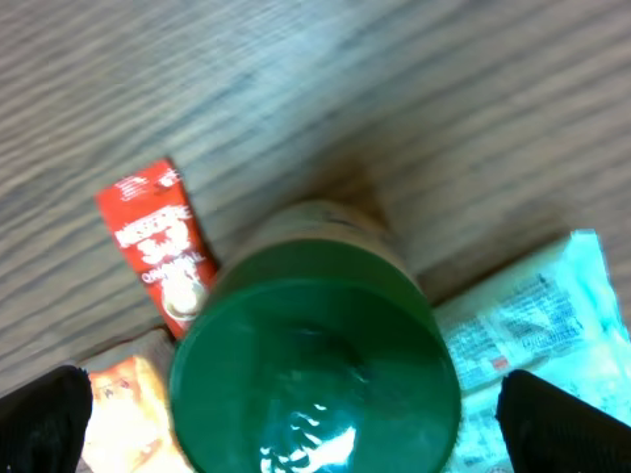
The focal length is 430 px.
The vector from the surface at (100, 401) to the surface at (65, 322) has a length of 1.7 inches.
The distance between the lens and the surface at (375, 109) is 6.1 inches.
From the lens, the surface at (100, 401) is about 6.5 inches away.
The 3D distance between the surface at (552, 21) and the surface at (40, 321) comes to 9.3 inches.
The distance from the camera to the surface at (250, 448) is 3.6 inches.
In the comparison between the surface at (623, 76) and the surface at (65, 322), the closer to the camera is the surface at (623, 76).
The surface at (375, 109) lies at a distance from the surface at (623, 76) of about 3.3 inches.
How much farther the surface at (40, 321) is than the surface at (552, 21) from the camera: 1.6 inches.
